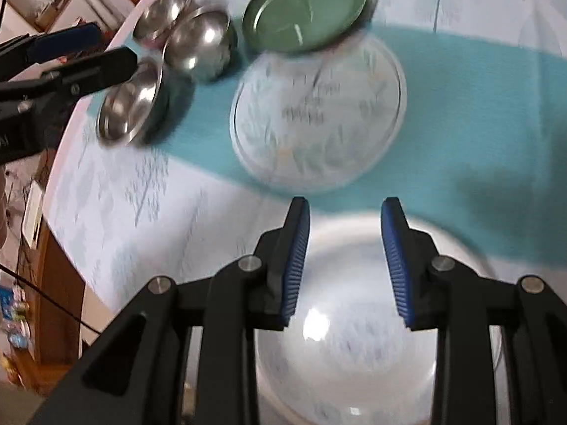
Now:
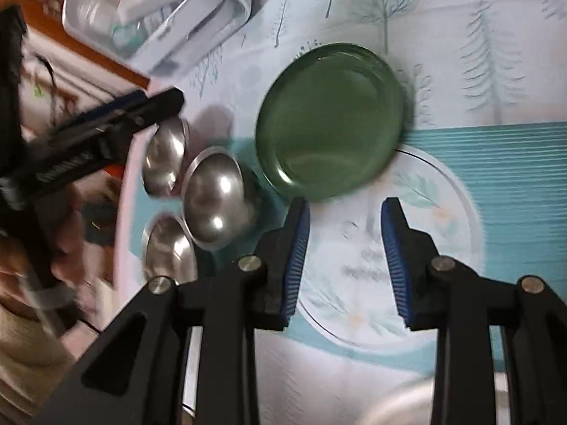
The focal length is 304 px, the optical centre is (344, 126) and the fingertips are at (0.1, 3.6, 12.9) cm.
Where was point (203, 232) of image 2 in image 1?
[176, 66]
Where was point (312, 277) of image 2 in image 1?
[256, 117]
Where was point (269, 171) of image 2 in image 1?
[248, 34]
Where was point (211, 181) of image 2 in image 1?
[200, 27]
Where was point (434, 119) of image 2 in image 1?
[387, 19]
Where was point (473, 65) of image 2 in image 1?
out of view
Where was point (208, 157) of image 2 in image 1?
[205, 13]
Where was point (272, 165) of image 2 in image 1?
[252, 30]
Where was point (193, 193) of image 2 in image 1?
[182, 33]
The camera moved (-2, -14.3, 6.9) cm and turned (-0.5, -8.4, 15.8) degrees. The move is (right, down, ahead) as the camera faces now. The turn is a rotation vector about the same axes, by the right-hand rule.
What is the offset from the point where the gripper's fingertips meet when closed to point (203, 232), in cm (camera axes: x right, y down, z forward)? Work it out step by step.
Match in image 1: (176, 66)
Lens distortion: too large to triangulate
Depth ≈ 30.2 cm
Right of the camera ≈ -16.0 cm
Down from the camera ≈ 11.9 cm
Offset = (right, down, depth) - fingertips = (-16.0, 11.9, 30.2) - (0.1, 3.6, 12.9) = (-16.1, 8.3, 17.3) cm
Would closing now pinch that exact spot? no
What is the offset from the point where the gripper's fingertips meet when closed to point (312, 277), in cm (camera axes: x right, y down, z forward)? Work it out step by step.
Match in image 1: (256, 117)
Lens distortion: too large to triangulate
Depth ≈ 27.6 cm
Right of the camera ≈ -3.2 cm
Down from the camera ≈ 15.0 cm
Offset = (right, down, depth) - fingertips = (-3.2, 15.0, 27.6) - (0.1, 3.6, 12.9) = (-3.3, 11.4, 14.7) cm
Would closing now pinch that exact spot? no
